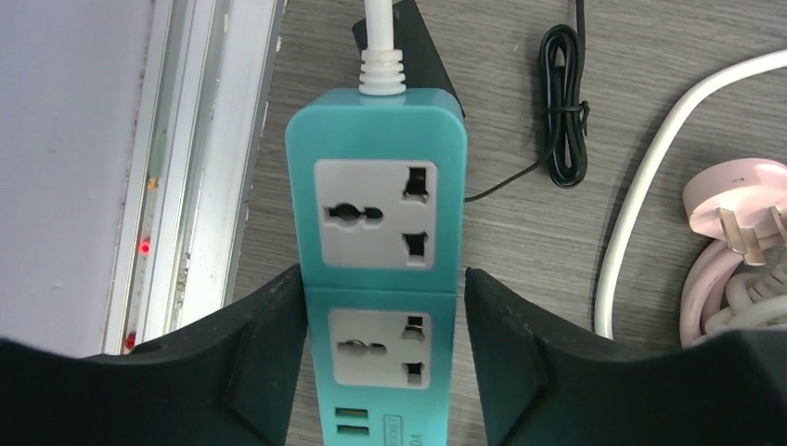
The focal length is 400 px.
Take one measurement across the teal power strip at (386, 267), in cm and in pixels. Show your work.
Actual size: about 4.6 cm
Endpoints: (302, 267), (458, 267)
Apparent size = 458 - 302 = 156 px
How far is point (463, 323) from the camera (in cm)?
19.1
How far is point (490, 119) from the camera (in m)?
0.181
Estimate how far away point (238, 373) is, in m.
0.081
